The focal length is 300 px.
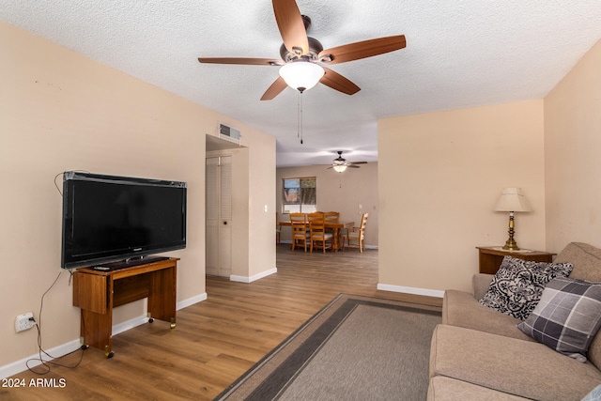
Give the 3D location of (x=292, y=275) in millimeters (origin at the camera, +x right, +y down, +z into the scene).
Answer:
(-132, 1247, 4922)

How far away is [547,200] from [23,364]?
4.96m

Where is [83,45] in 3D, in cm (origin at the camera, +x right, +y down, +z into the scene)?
(-167, -119, 228)

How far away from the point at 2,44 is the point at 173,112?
1.40 meters

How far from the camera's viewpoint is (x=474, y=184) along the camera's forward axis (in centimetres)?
368

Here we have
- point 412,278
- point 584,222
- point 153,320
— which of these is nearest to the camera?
point 584,222

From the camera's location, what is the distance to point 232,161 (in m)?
4.66

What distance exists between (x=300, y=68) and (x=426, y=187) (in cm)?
272

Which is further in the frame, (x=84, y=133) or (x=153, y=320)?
(x=153, y=320)

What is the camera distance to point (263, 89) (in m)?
3.10

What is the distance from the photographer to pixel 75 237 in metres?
2.14

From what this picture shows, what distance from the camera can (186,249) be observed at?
3.39 m

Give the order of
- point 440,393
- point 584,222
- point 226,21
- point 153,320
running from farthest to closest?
point 153,320
point 584,222
point 226,21
point 440,393

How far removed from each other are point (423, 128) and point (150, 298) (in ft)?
12.4

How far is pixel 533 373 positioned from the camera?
1287mm

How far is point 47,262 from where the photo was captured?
2.22 m

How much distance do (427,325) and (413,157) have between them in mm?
2145

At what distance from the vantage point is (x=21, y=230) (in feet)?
6.82

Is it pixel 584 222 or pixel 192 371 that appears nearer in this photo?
pixel 192 371

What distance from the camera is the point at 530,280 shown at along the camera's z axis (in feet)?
6.73

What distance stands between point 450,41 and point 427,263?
2.67 m

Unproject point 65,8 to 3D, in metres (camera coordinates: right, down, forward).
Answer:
(-1.48, -1.20, 1.86)
